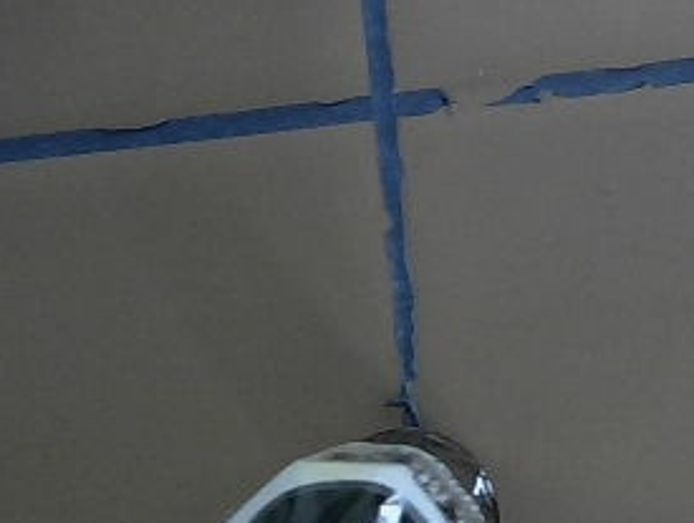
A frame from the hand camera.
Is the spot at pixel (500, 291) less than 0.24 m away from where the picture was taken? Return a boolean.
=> False
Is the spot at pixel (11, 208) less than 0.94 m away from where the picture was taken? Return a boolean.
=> True
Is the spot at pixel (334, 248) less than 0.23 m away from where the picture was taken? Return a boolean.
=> False
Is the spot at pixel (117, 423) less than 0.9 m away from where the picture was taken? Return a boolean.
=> True
